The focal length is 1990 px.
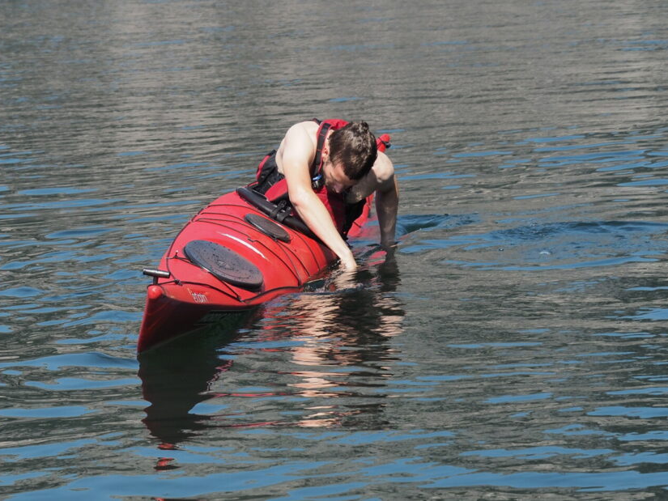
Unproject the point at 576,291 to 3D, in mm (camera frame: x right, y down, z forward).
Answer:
(1777, 303, 14607)

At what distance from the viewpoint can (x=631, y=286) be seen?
576 inches

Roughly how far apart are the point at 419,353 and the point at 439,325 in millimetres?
1058

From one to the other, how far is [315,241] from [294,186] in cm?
92

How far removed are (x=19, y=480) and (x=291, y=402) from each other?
203 cm

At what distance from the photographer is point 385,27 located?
6100cm

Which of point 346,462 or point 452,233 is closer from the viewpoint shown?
point 346,462

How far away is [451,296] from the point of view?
48.9 feet

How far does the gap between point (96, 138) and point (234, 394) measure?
20.9 m

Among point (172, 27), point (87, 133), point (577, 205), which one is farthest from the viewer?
point (172, 27)

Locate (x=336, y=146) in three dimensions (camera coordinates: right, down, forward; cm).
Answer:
(2, -76, 1464)

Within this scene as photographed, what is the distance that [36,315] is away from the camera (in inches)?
590

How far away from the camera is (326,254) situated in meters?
16.8

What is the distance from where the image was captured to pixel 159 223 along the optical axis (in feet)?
67.9

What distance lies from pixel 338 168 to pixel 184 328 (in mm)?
1828

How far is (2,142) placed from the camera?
32483 millimetres

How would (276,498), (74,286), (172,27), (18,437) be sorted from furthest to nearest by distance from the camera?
(172,27), (74,286), (18,437), (276,498)

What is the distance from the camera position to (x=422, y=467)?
9.40 metres

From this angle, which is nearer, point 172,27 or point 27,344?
point 27,344

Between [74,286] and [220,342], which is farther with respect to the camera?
[74,286]

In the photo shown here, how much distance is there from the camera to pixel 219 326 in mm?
14395

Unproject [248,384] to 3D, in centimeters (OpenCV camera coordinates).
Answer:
(-52, 81, 1195)

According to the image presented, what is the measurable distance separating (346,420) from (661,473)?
6.98 ft
